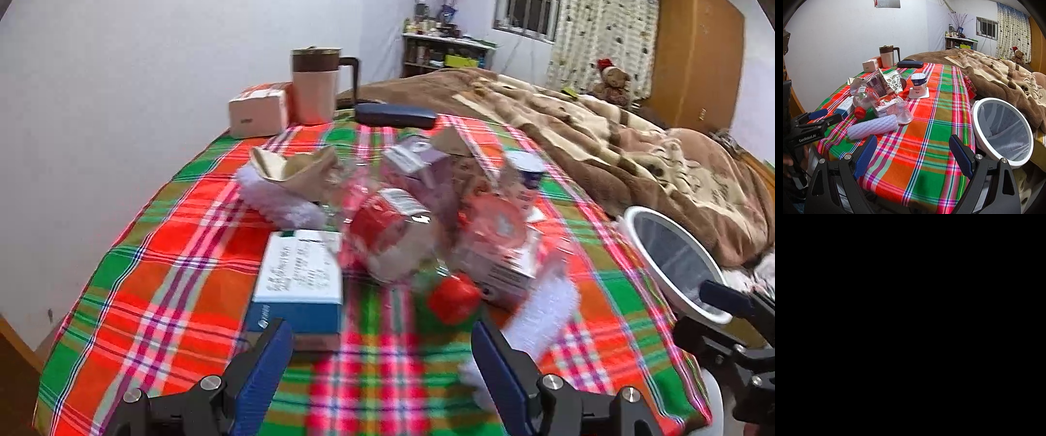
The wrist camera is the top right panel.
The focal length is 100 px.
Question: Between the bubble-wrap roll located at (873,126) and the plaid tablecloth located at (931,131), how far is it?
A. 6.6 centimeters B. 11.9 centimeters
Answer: B

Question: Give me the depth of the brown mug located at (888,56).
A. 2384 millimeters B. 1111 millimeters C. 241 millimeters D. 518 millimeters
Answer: D

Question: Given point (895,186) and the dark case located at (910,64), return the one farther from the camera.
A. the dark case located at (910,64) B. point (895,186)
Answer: A

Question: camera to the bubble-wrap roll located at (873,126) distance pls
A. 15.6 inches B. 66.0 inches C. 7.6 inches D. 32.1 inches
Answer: C

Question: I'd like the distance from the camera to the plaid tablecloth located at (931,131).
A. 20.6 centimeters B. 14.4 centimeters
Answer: A

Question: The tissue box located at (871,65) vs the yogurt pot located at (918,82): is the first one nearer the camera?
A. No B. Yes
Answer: A

